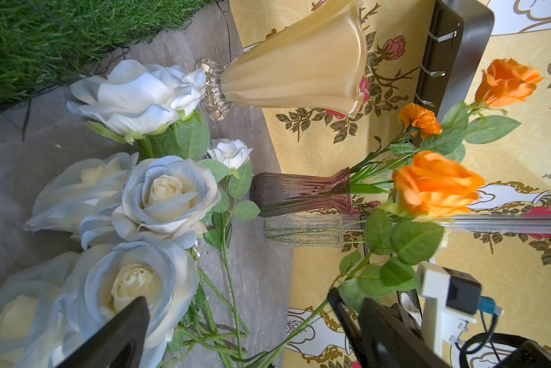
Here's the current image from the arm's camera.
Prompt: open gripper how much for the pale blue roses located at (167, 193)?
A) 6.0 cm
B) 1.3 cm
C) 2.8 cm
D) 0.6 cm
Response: A

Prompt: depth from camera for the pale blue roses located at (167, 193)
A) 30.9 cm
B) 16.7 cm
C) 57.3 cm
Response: B

